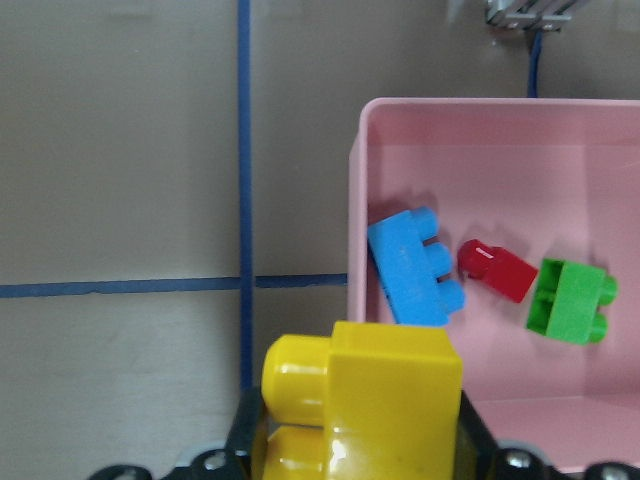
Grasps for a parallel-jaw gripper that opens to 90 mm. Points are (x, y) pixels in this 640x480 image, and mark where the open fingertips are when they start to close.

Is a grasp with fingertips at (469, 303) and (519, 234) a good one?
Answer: Yes

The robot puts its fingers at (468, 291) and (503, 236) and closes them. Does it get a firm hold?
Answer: Yes

